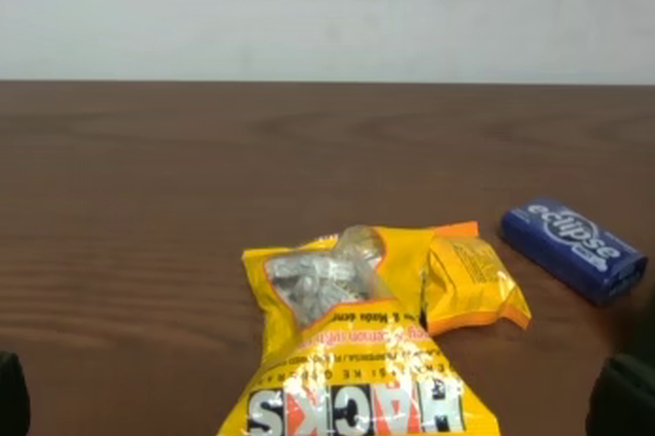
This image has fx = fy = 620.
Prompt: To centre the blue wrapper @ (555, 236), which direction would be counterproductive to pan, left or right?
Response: left

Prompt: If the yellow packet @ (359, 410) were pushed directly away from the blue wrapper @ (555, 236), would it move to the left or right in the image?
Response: left

